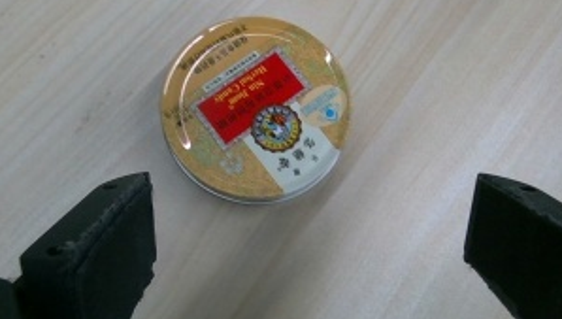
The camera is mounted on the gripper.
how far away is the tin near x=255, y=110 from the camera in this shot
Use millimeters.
roughly 148 millimeters
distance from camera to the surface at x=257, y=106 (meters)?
roughly 0.149 meters
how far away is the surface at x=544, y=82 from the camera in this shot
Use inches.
roughly 7.5 inches
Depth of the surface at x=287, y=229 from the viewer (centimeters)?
roughly 16.4 centimeters
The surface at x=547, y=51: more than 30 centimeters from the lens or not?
no
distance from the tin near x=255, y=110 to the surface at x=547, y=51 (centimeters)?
roughly 14.6 centimeters
